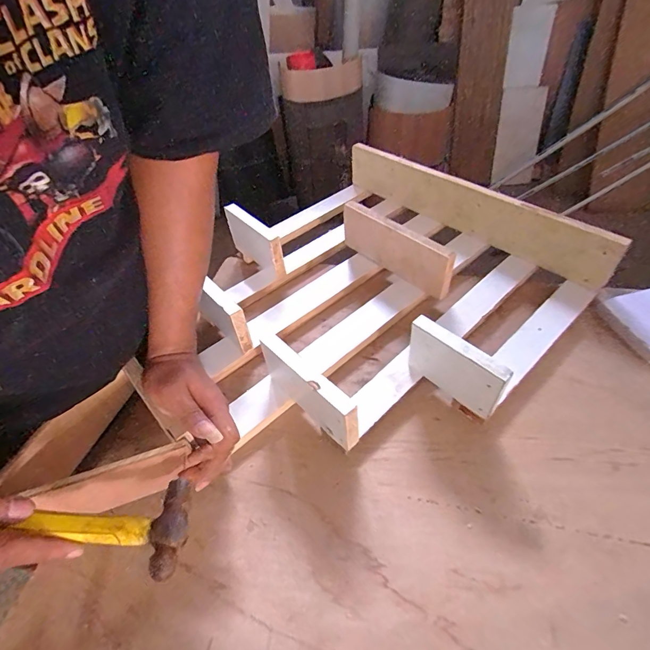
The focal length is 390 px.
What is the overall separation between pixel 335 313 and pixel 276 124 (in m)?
0.480

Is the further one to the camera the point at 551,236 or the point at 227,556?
the point at 551,236

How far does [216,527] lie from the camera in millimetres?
405

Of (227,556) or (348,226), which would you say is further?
(348,226)

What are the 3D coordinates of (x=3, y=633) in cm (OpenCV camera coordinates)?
(-29.8, 28.6, 35.8)

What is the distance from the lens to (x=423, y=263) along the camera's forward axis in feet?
1.807

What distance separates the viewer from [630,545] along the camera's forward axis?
0.369 m

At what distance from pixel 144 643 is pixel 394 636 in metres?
0.221

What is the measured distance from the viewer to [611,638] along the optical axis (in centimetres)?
32.6

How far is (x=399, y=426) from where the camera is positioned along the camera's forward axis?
46.3 centimetres

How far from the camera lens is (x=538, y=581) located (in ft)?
1.173

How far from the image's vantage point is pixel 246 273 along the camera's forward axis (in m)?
0.683

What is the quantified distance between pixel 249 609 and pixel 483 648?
20.7 centimetres

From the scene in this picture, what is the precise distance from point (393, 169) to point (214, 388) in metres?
0.524

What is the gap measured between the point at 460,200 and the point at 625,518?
48.1 cm

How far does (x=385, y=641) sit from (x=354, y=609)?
1.34 inches

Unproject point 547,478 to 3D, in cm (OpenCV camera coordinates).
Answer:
(23.8, 16.5, 41.5)

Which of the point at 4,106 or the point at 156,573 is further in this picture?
the point at 156,573

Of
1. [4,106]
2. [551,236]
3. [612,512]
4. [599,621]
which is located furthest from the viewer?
[551,236]

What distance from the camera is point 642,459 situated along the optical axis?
420 mm

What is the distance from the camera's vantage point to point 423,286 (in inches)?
22.69

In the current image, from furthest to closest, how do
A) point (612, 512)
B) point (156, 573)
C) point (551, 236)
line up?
point (551, 236)
point (612, 512)
point (156, 573)

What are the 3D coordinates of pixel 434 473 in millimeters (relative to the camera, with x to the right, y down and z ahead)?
(121, 164, 426)
